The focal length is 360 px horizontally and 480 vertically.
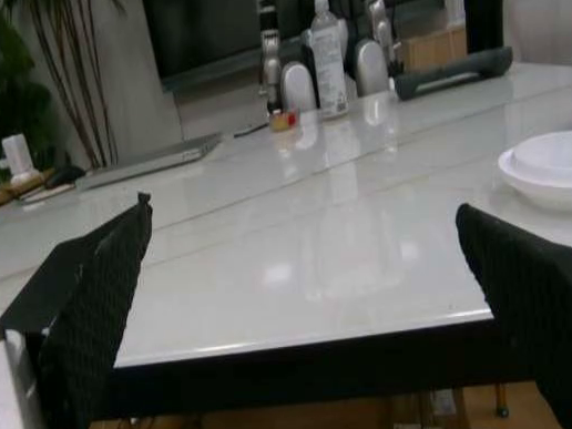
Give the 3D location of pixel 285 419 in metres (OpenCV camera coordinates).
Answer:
(-0.002, 0.524, 1.232)

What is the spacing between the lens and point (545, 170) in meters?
0.249

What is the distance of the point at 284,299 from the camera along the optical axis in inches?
9.43

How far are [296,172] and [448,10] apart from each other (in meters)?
2.048

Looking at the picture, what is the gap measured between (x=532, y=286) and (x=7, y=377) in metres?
0.114

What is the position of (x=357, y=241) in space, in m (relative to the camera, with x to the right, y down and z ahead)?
(0.056, 0.015, 0.284)

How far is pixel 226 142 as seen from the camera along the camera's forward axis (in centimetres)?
82.7

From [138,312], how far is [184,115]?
2.480m

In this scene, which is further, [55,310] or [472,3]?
[472,3]

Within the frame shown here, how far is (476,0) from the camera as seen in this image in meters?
0.757

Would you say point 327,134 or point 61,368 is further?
point 327,134

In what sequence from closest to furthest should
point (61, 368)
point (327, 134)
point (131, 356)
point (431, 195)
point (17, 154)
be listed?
point (61, 368)
point (131, 356)
point (431, 195)
point (327, 134)
point (17, 154)

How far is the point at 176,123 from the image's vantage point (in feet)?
8.576

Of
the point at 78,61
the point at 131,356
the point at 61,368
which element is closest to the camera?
the point at 61,368

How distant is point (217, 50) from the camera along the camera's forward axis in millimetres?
2328

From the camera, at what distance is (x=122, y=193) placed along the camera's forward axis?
0.630m

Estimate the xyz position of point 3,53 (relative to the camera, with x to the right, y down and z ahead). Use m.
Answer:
(-1.843, -0.788, 2.214)

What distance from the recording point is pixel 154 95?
257.9 cm

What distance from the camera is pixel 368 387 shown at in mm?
213

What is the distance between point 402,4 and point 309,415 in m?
1.824

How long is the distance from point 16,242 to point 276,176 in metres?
0.429

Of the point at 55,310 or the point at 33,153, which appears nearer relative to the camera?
the point at 55,310

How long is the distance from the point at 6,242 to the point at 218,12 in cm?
197.4
